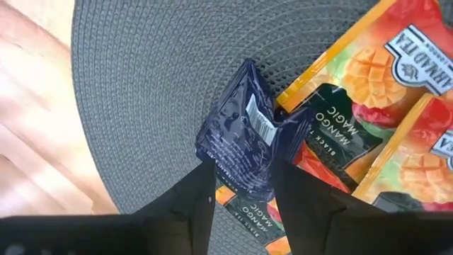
The forward distance from the fingertips along the gripper's pointing direction to the dark blue sachet near 244,134 is 3 centimetres.
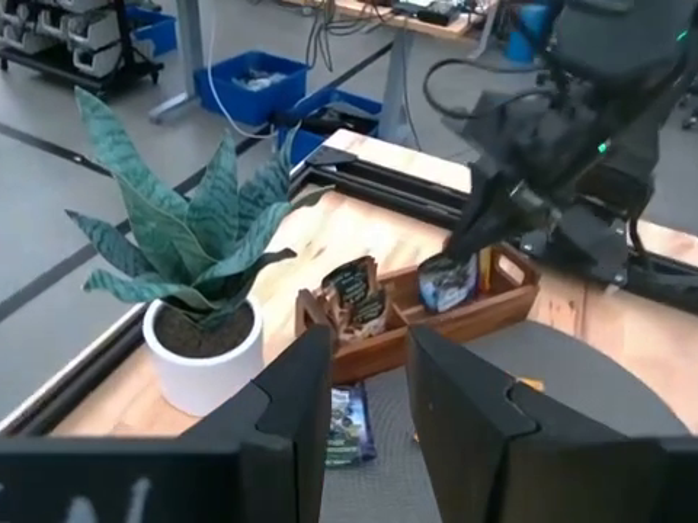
The forward distance from the fingertips along the gripper's pointing direction to the white pot near 205,381 is 22 centimetres.
